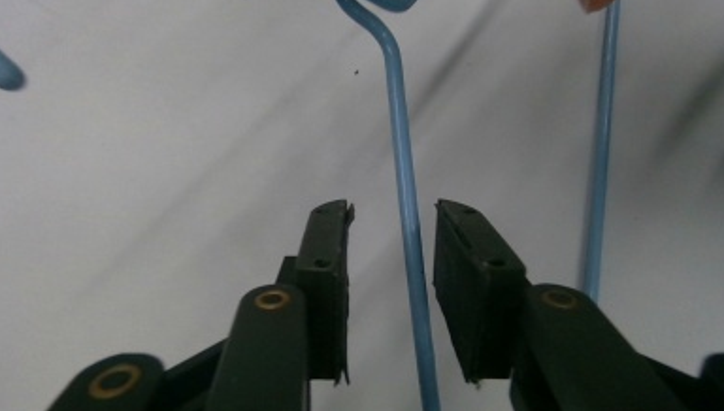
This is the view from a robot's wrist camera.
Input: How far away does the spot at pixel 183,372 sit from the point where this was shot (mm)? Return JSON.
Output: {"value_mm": 66}
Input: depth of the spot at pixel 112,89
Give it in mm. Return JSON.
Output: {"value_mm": 173}
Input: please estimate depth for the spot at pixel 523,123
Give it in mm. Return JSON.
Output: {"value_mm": 163}
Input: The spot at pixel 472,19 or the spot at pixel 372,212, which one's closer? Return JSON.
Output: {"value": "spot at pixel 372,212"}
